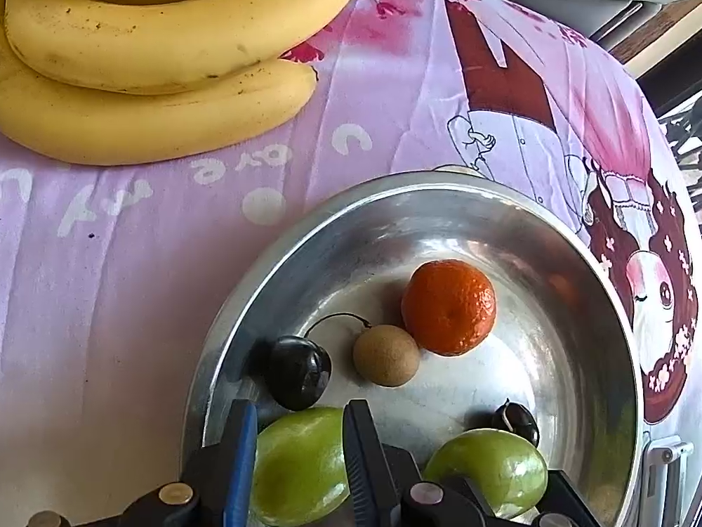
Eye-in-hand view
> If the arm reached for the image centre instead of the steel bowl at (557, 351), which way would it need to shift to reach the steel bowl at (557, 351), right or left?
right
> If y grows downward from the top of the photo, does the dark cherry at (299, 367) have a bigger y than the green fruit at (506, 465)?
no
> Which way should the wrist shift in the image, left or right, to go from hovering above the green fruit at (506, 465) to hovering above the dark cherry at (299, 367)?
left
